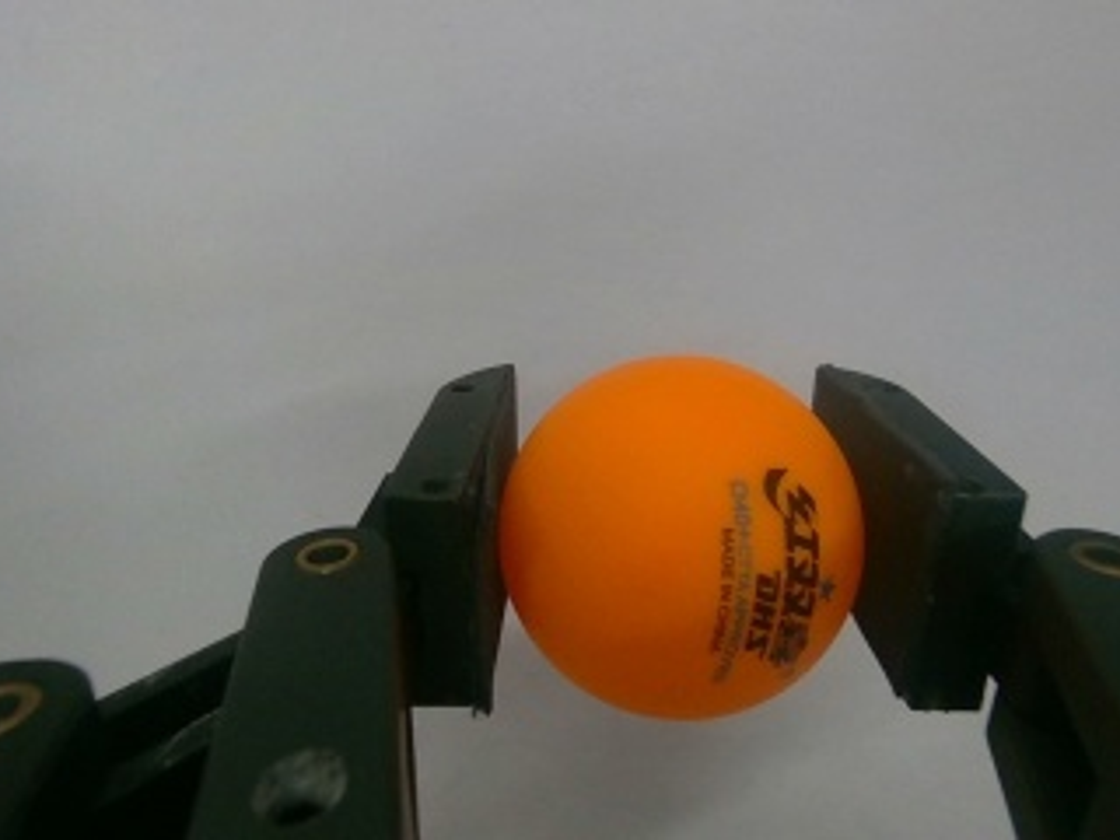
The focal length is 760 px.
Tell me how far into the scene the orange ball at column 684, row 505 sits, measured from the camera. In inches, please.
It's 3.2 inches away.

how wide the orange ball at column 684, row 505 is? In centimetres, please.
I'd say 4.2 centimetres.

